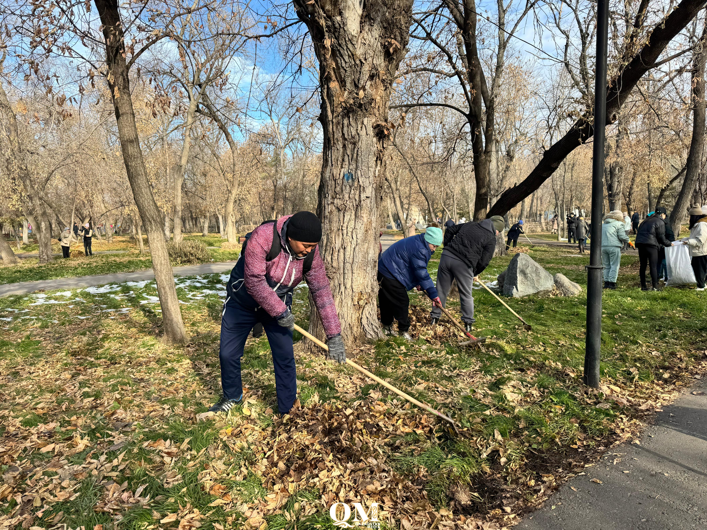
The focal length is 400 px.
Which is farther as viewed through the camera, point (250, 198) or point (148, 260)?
point (250, 198)

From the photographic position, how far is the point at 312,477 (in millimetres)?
2873

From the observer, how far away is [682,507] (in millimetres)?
2572

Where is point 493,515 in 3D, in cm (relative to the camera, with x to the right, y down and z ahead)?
(92, 165, 262)

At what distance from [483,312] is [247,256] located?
528 cm

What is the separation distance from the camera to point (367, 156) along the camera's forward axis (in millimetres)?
4750

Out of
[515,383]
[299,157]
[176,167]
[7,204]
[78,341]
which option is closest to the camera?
[515,383]

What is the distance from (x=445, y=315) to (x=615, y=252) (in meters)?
5.46

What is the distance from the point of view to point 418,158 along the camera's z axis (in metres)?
26.2

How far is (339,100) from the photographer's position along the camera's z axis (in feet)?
15.1

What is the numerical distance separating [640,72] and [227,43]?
19.9 ft

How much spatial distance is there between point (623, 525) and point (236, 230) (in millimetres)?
53595

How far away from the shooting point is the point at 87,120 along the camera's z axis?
2005 centimetres

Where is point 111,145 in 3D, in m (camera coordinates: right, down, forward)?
(-12.78, -6.32, 21.03)

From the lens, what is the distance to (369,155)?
477 cm

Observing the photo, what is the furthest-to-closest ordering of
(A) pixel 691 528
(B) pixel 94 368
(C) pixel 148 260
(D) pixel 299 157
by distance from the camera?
1. (D) pixel 299 157
2. (C) pixel 148 260
3. (B) pixel 94 368
4. (A) pixel 691 528

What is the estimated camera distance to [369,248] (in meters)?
4.95

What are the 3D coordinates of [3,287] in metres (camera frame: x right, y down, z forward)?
(-9.59, 0.61, 10.90)

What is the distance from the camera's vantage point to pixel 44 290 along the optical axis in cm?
1000

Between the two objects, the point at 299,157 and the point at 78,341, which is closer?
the point at 78,341

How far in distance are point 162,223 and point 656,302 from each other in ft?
28.9

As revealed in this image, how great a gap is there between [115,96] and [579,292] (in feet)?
30.1

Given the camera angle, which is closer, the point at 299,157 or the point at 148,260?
the point at 148,260
